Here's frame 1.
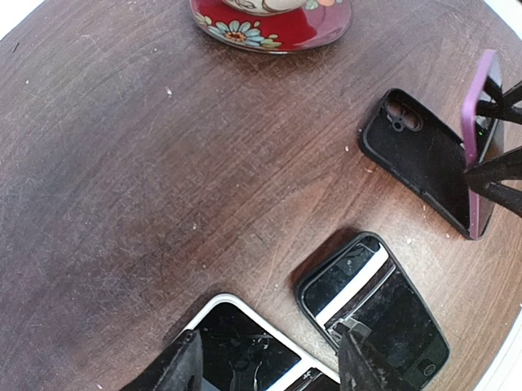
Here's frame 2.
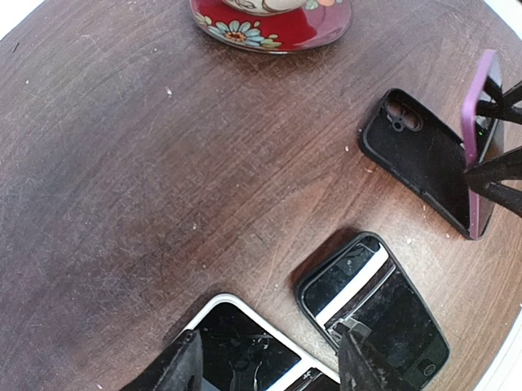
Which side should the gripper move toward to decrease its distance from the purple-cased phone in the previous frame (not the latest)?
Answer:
right
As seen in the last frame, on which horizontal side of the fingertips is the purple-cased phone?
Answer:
right
